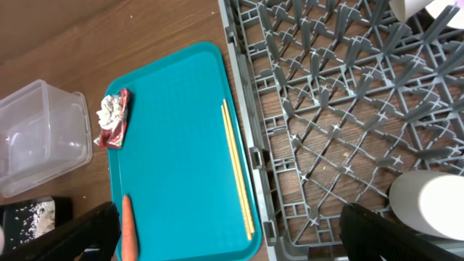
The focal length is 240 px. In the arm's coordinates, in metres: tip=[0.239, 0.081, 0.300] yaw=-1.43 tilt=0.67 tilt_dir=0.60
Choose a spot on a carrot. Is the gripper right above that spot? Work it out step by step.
Carrot: at (129, 235)
Spot straight below the gripper: (292, 180)
Error right in the picture ≈ -0.309 m
Error up in the picture ≈ -0.113 m
Picture right, in the arm's axes = (cos(yaw), sin(yaw)) = (cos(-1.43), sin(-1.43)) = (0.140, -0.990)
Picture up, in the arm's axes = (-sin(yaw), cos(yaw)) = (0.990, 0.140)
Move = error right × picture right + error up × picture up = -0.309 × (0.140, -0.990) + (-0.113) × (0.990, 0.140) = (-0.155, 0.290) m
Target = tip + move = (0.239, 0.081) + (-0.155, 0.290) = (0.084, 0.371) m
Distance to move = √((-0.155)² + 0.290²) = 0.329 m
Lined up (within 0.02 m)? 0.329 ≥ 0.02, so no
